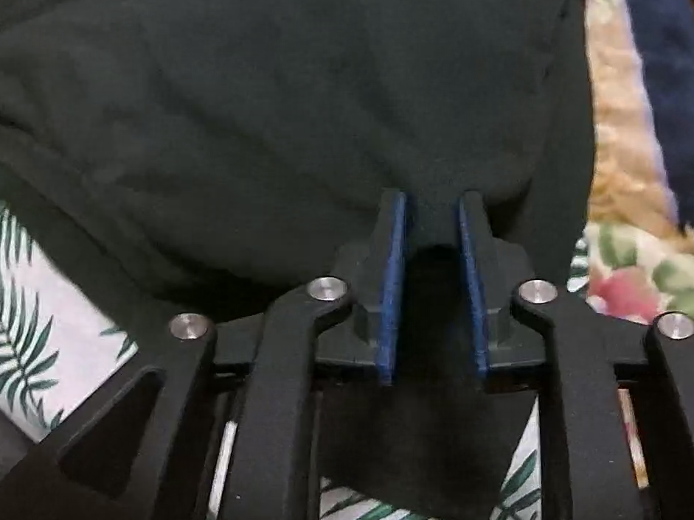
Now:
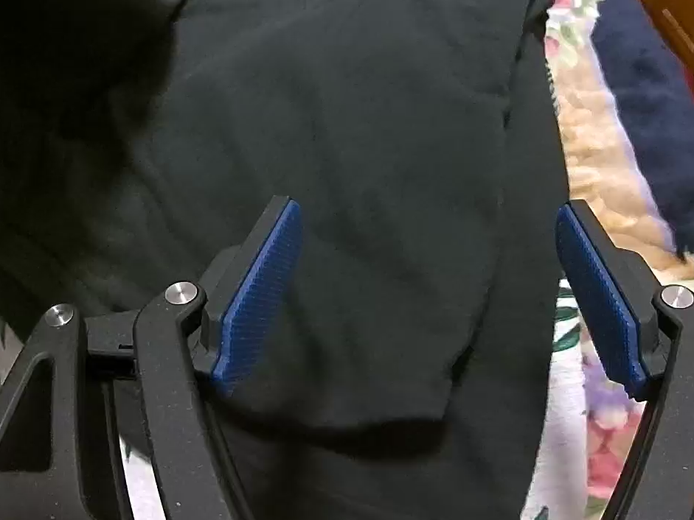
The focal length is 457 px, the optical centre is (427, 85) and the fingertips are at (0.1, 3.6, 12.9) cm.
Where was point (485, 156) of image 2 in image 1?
[523, 107]
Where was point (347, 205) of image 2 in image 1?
[386, 139]
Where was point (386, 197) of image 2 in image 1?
[424, 135]
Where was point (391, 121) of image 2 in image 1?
[428, 63]
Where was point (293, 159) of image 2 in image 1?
[328, 90]
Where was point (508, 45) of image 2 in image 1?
[554, 1]
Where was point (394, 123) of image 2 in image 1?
[431, 65]
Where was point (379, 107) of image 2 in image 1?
[417, 48]
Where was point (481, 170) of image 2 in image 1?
[518, 120]
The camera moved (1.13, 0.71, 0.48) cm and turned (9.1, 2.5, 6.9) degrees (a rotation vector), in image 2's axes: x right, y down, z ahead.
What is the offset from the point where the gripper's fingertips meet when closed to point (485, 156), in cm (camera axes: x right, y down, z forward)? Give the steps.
Same point in image 1: (523, 107)
Lens distortion: small
With the camera's turn undone = (523, 107) rotated by (-9.1, -2.5, -6.9) degrees = (510, 170)
Shift in x = 510 - 485 = 25 px
Pixels from centre = 510 - 427 = 83 px
Depth = (focal length * move right - pixels from centre * move ahead) / shift = (457 * 1.13 - 83 * 0.48) / 25 = (516.41 - 39.84) / 25 = 476.57 / 25 = 19.1 cm
Right of the camera = (x - centre x) * depth / focal length = (485 - 427) * 19.1 / 457 = 2.4 cm
Down from the camera = (y - centre y) * depth / focal length = (156 - 85) * 19.1 / 457 = 3.0 cm
Offset = (right, down, depth) - fingertips = (2.4, 3.0, 19.1) - (0.1, 3.6, 12.9) = (2.3, -0.6, 6.2) cm
Between the fingers? no
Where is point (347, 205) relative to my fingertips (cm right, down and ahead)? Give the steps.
Same point in image 1: (386, 139)
Lens distortion: small
With the camera's turn undone = (386, 139) rotated by (-9.1, -2.5, -6.9) degrees = (376, 221)
Shift in x = 376 - 347 = 29 px
Pixels from centre = 376 - 427 = -51 px
Depth = (focal length * move right - pixels from centre * move ahead) / shift = (457 * 1.13 - (-51) * 0.48) / 29 = (516.41 - (-24.48)) / 29 = 540.89 / 29 = 18.7 cm
Right of the camera ~ -3.4 cm
Down from the camera ~ 5.1 cm
Offset = (right, down, depth) - fingertips = (-3.4, 5.1, 18.7) - (0.1, 3.6, 12.9) = (-3.5, 1.5, 5.8) cm
Between the fingers? no
